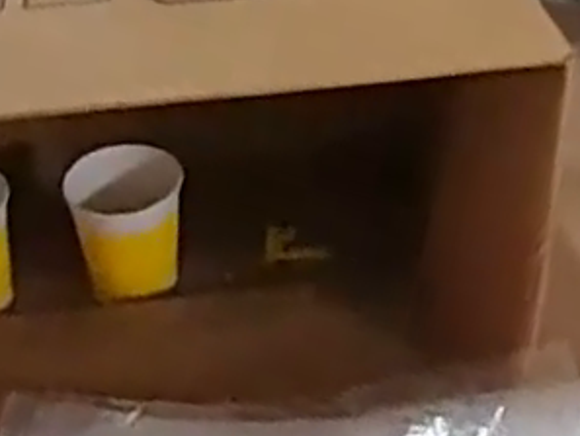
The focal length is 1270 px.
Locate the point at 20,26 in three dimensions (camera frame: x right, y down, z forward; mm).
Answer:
(-135, -96, 627)

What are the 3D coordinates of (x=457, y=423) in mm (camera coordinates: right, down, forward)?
(85, 103, 647)

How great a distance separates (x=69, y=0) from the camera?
0.633 meters

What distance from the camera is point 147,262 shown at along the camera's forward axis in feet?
2.616

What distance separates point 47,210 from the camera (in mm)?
876

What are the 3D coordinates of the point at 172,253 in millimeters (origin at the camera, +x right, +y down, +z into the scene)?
(-75, 22, 805)

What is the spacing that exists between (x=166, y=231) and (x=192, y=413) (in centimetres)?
16.4

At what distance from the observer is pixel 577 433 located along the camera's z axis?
25.38 inches

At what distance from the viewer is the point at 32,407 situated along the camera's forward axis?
626mm

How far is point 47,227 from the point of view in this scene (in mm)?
871

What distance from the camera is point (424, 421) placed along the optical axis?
648mm

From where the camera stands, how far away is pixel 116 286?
2.611 feet

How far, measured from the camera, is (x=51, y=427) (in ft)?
2.030
